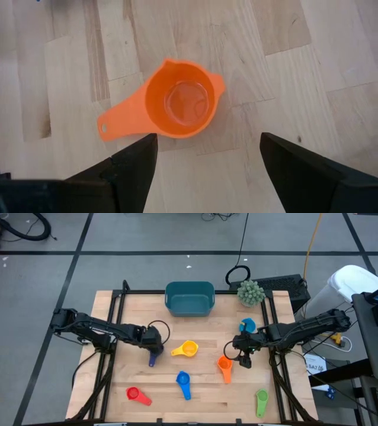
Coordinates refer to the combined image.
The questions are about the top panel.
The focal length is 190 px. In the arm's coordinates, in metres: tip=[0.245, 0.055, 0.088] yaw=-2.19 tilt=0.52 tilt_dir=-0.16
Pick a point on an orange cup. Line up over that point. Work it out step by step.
Orange cup: pixel (180, 106)
Spot straight below the gripper: (222, 134)
Gap right in the picture ≈ -0.046 m
Gap up in the picture ≈ 0.031 m
Picture right, in the arm's axes = (cos(yaw), sin(yaw)) = (cos(-2.19), sin(-2.19)) = (-0.580, -0.814)
Picture up, in the arm's axes = (-sin(yaw), cos(yaw)) = (0.814, -0.580)
Move = gap right × picture right + gap up × picture up = -0.046 × (-0.580, -0.814) + 0.031 × (0.814, -0.580) = (0.052, 0.019) m
Goal = tip + move = (0.245, 0.055) + (0.052, 0.019) = (0.297, 0.074) m
Length of the move = √(0.052² + 0.019²) = 0.055 m
Already lined up (within 0.02 m)? 0.055 ≥ 0.02, so no
